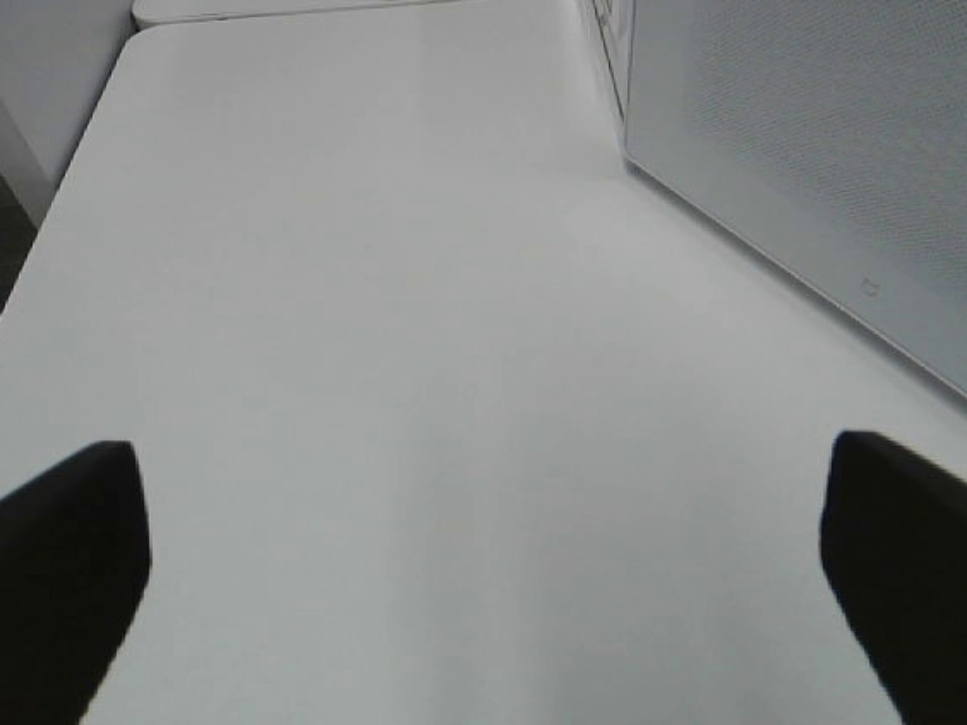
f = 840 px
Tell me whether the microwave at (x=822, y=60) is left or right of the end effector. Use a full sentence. Compared with the jaws, the microwave at (x=822, y=60) is off to the right.
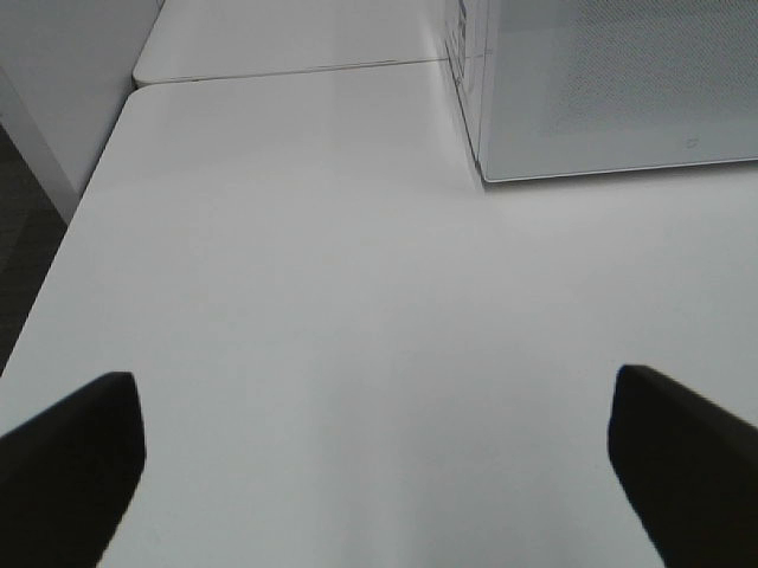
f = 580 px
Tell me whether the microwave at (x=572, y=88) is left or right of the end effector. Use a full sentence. Compared with the jaws, the microwave at (x=572, y=88) is off to the right.
